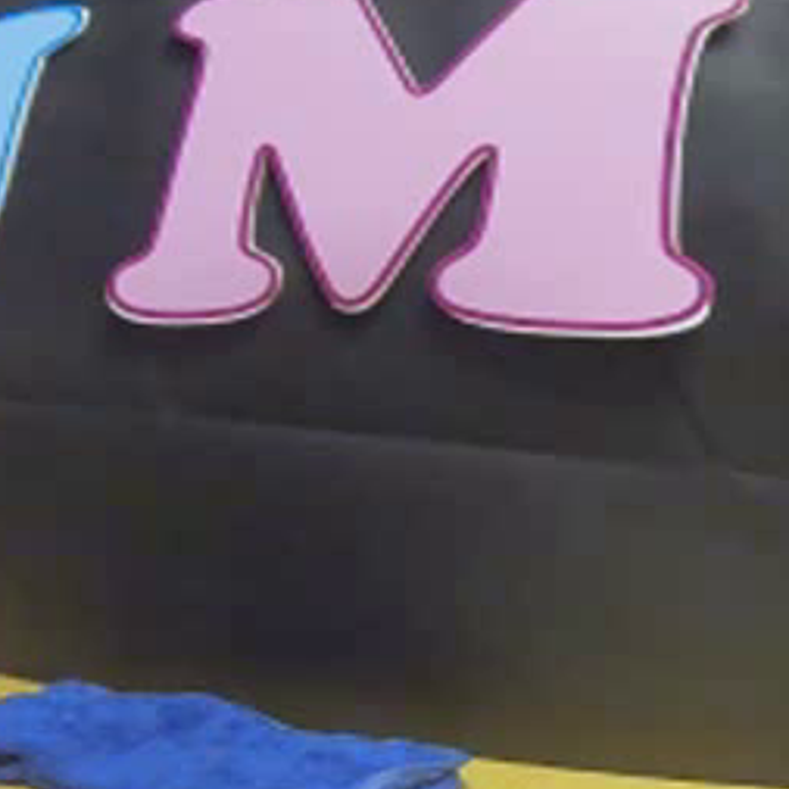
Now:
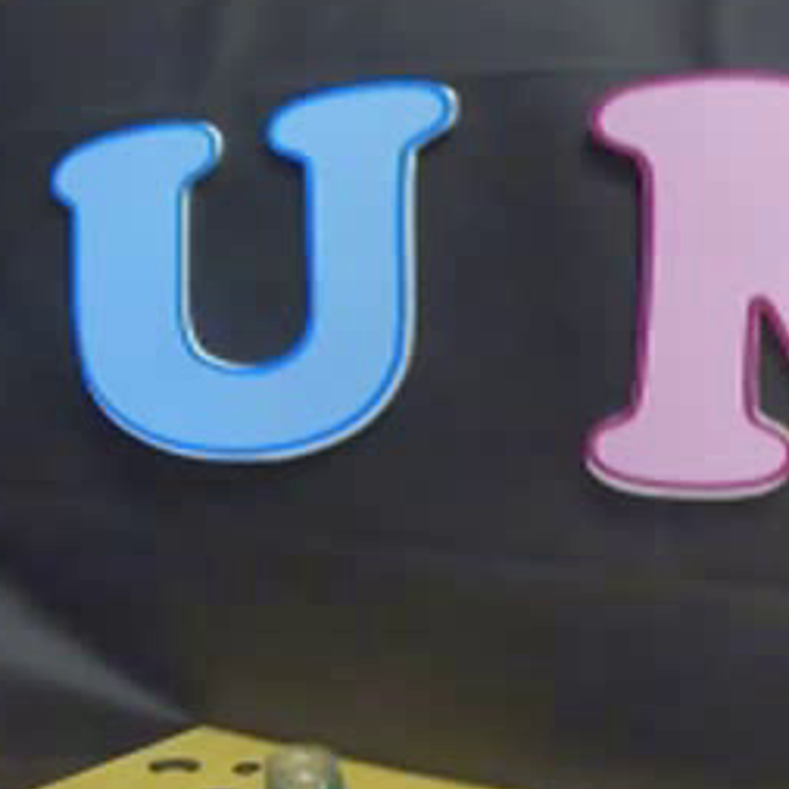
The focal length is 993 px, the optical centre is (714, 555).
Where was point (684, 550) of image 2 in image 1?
[180, 380]
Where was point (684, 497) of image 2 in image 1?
[182, 325]
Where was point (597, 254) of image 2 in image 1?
[155, 124]
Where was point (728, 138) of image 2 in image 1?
[272, 24]
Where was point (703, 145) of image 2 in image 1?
[251, 31]
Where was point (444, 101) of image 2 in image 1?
[81, 17]
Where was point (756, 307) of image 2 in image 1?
[262, 153]
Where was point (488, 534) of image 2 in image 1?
[33, 383]
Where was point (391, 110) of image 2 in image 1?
[41, 26]
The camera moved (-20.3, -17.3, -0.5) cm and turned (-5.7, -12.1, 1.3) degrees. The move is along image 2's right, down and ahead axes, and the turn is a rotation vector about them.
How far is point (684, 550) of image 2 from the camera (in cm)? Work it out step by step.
Same point in image 1: (180, 380)
Lens distortion: too large to triangulate
Depth ≈ 61.9 cm
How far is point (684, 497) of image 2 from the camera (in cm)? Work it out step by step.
Same point in image 1: (182, 325)
Lens distortion: too large to triangulate
Depth ≈ 60.7 cm
